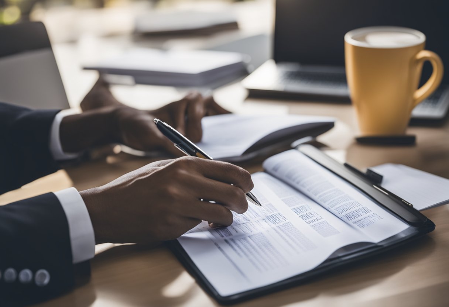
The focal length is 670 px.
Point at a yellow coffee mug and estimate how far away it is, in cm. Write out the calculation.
Position in the image: (387, 76)
Endpoints: (384, 135), (391, 26)
Span in the image = √((391 − 384)² + (135 − 26)²) = 109 px
Actual span ≈ 13.5 cm
Depth = focal length × actual span / span in the image = 670 × 13.5 / 109 = 83.0 cm
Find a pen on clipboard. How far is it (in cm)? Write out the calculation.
Position in the image: (191, 149)
Endpoints: (154, 119), (261, 204)
Span in the image = √((261 − 154)² + (204 − 119)²) = 137 px
Actual span ≈ 14.3 cm
Depth = focal length × actual span / span in the image = 670 × 14.3 / 137 = 69.9 cm
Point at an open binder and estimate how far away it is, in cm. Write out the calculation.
Position in the image: (332, 261)
Endpoints: (199, 283), (406, 204)
Span in the image = √((406 − 199)² + (283 − 204)²) = 222 px
Actual span ≈ 20.7 cm
Depth = focal length × actual span / span in the image = 670 × 20.7 / 222 = 62.5 cm
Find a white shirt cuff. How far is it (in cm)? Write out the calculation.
Position in the image: (77, 224)
Endpoints: (68, 188), (86, 259)
Span in the image = √((86 − 68)² + (259 − 188)²) = 73 px
Actual span ≈ 6.8 cm
Depth = focal length × actual span / span in the image = 670 × 6.8 / 73 = 62.4 cm
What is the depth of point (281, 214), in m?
0.667
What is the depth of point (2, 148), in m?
0.830
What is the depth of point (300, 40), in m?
1.117
